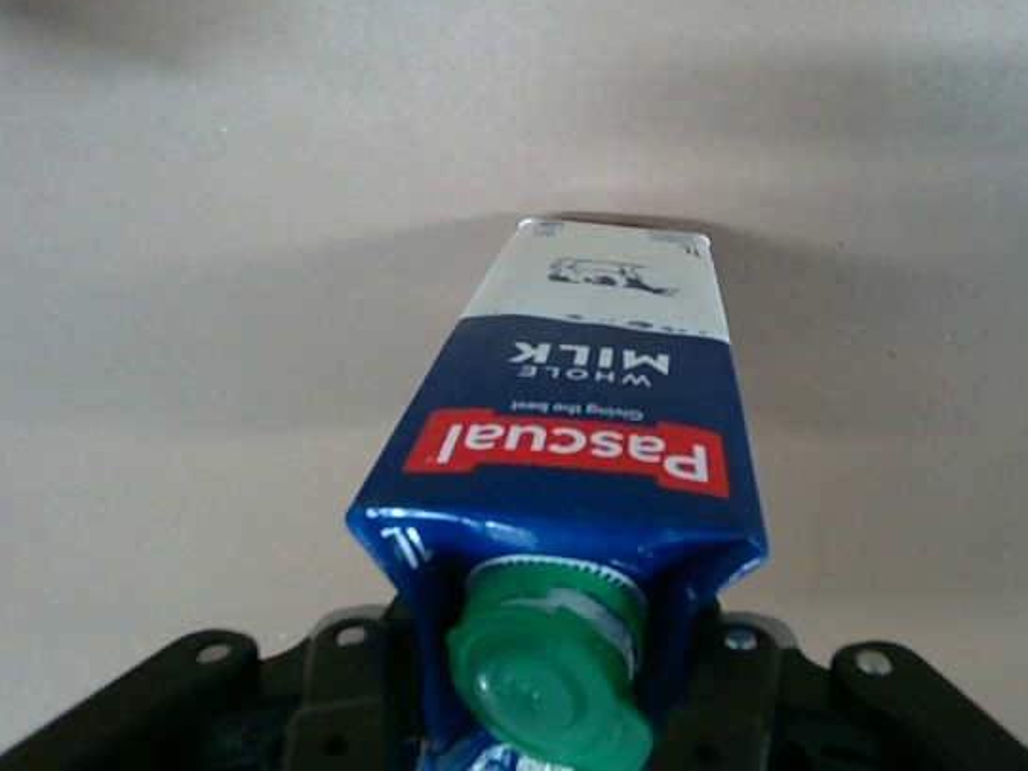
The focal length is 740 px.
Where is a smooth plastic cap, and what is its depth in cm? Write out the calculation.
Position in the image: (537, 661)
Edge pixels: (452, 667), (629, 667)
Span in pixels = 629 - 452 = 177 px
Actual span ≈ 2.8 cm
Depth = focal length * actual span / span in pixels = 740 * 2.8 / 177 = 11.7 cm
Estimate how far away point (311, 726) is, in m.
0.09
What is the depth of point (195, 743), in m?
0.10
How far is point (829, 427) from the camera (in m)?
0.35
